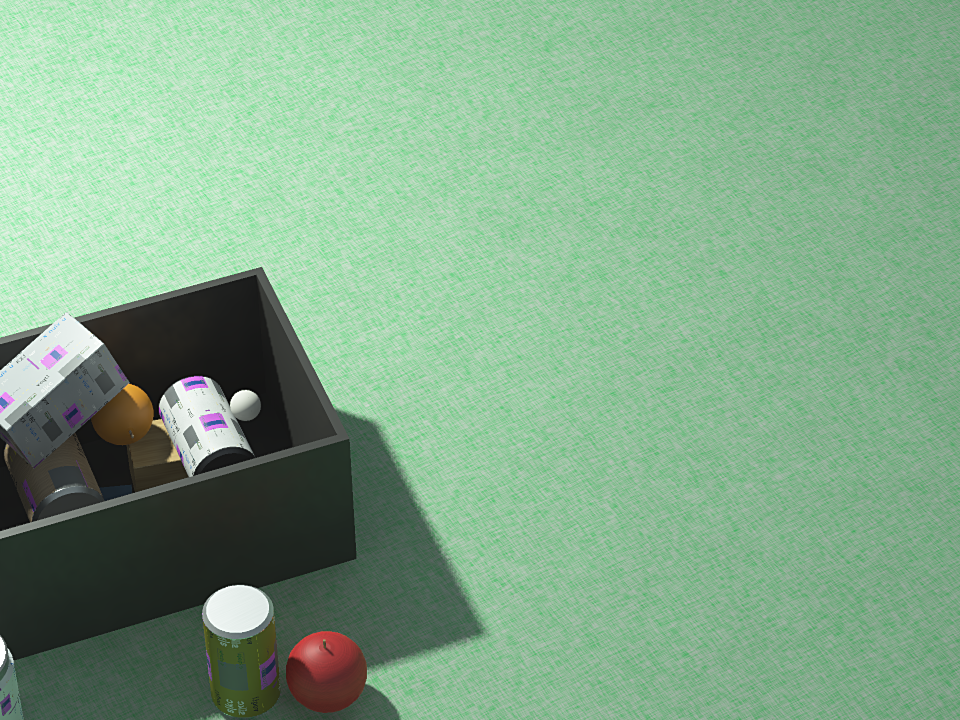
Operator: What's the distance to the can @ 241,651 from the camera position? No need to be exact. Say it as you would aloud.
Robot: Three hundred centimetres
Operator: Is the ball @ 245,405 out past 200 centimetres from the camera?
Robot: Yes
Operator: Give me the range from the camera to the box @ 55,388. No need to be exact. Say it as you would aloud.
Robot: Three hundred twelve centimetres
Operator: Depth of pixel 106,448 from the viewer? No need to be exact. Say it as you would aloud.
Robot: Three hundred thirty-three centimetres
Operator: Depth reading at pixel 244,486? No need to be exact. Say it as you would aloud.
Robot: Three hundred nine centimetres
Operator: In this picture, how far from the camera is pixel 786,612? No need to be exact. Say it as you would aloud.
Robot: Three hundred sixteen centimetres
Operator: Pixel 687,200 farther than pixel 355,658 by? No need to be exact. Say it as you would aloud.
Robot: Fifty-four centimetres
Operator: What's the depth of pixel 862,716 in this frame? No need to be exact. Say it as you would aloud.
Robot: Three hundred seven centimetres
